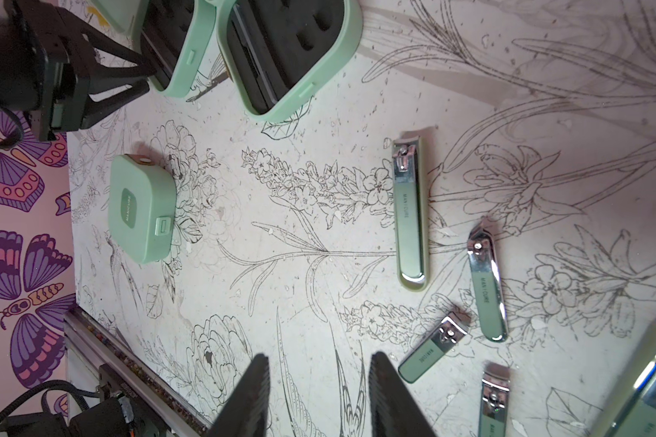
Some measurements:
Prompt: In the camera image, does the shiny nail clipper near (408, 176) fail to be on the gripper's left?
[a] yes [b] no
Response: [a]

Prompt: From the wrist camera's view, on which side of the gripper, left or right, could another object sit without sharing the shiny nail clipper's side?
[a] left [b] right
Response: [a]

